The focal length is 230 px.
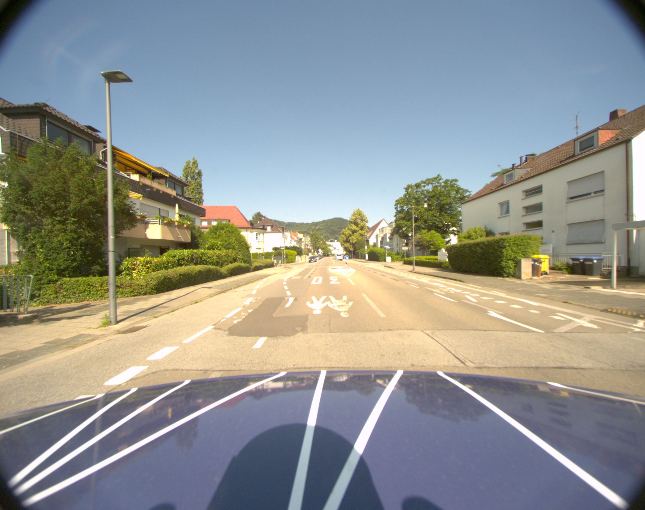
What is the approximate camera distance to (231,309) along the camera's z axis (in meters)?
7.15

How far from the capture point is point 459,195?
39702 mm

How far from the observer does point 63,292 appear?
28.7 feet

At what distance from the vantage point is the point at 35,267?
27.7ft

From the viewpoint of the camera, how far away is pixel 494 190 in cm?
2248

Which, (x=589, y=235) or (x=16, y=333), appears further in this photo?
(x=589, y=235)

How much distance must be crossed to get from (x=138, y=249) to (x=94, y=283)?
20.8ft

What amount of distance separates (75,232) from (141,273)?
102 inches

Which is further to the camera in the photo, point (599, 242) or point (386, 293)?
point (599, 242)

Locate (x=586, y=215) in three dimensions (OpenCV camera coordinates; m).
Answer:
(16.90, -2.74, 14.58)

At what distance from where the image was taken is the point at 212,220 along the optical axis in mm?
44852

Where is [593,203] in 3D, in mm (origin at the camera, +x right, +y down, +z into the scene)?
(16826, -3364, 14137)

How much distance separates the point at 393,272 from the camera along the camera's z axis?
16.5 metres

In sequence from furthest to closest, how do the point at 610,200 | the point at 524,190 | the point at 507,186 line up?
the point at 507,186 > the point at 524,190 > the point at 610,200

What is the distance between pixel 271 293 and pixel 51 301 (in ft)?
27.0

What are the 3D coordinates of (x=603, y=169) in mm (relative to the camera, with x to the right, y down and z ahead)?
(16808, -5245, 13613)

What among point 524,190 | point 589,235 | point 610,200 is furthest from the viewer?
point 524,190

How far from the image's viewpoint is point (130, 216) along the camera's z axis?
10216 mm

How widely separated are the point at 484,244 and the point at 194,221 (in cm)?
2203

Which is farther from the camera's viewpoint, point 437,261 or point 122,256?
point 437,261

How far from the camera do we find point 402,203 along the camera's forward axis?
1756 inches

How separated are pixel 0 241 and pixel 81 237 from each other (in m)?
3.49

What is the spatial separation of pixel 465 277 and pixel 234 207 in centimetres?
4691
